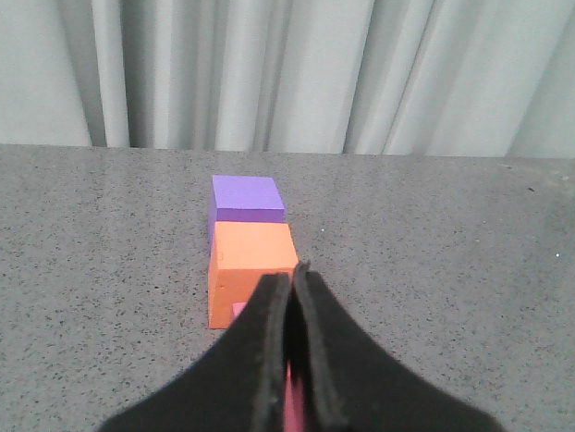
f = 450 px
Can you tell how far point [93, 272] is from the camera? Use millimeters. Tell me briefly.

From the lens, point [93, 272] is about 384 mm away.

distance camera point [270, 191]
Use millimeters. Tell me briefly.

Seen from the camera, point [270, 191] lies at a depth of 425 mm.

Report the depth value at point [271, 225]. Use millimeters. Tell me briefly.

The depth of point [271, 225] is 377 mm.

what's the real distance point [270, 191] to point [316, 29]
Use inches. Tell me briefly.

The distance of point [270, 191] from point [316, 29] is about 10.9 in.

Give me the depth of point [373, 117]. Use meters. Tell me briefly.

The depth of point [373, 117] is 0.663 m.

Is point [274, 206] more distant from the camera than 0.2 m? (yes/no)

yes

